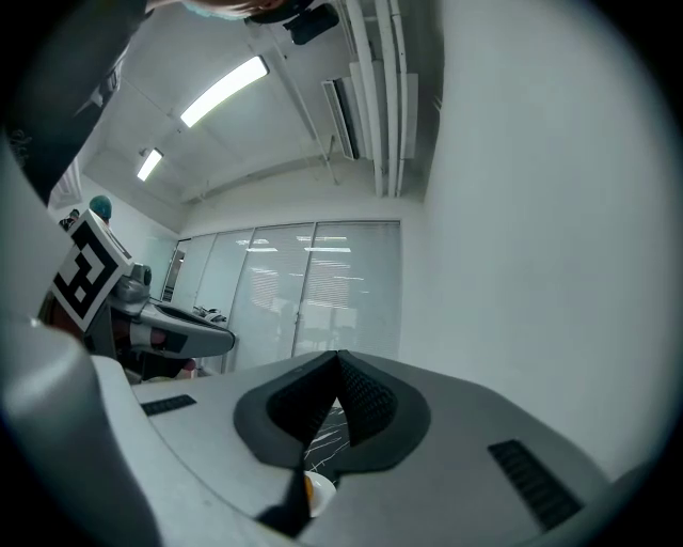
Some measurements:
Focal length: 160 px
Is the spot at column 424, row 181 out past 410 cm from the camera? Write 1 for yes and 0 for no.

0

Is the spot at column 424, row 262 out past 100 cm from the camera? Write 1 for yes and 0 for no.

1

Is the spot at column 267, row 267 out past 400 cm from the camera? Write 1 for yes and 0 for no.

0

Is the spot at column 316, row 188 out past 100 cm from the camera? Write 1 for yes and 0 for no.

1

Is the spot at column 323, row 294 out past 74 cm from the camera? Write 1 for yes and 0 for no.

1

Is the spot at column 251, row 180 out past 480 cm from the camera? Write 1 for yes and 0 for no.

0

